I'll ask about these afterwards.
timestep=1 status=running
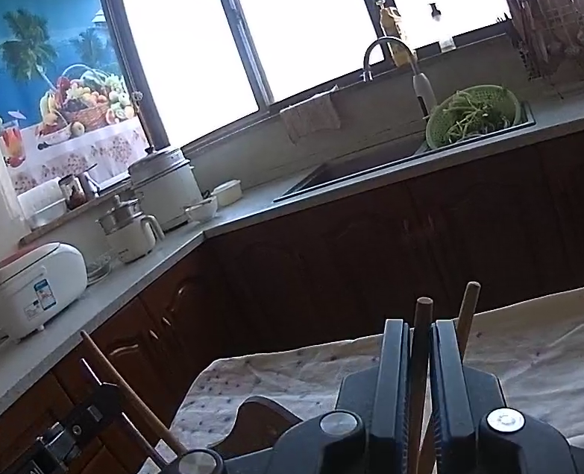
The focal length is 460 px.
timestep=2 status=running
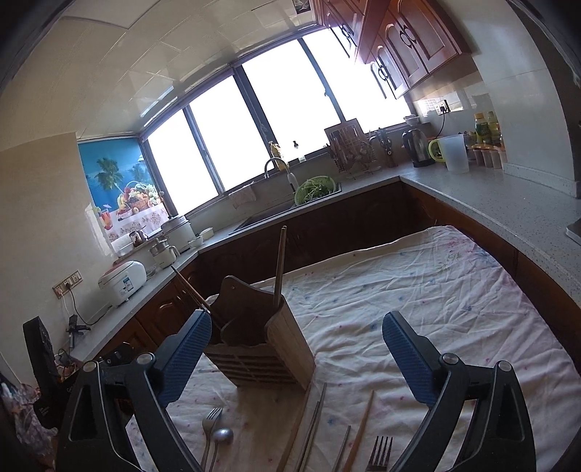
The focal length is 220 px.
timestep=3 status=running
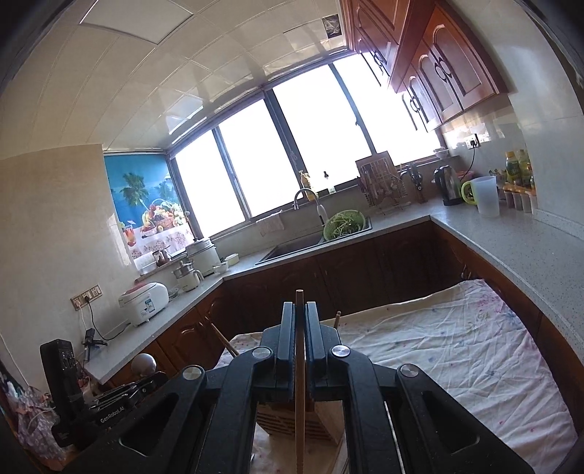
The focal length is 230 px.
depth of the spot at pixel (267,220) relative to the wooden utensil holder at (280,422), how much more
165.3 cm.
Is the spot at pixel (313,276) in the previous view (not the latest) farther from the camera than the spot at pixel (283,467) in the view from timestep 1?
Yes.
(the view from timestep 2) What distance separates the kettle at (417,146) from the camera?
104.3 cm.
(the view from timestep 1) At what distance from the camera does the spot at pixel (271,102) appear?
205.6 cm.
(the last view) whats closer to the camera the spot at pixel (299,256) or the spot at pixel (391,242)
The spot at pixel (391,242).
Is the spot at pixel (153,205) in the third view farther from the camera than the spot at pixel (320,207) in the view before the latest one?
Yes.
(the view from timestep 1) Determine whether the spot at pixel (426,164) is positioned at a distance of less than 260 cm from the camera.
Yes.
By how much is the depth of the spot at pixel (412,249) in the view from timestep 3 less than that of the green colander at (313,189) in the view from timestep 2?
33.5 cm.
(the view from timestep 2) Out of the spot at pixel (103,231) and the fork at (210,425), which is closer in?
The fork at (210,425).
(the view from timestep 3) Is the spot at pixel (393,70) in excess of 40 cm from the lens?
Yes.
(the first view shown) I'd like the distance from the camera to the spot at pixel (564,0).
108.9 cm.
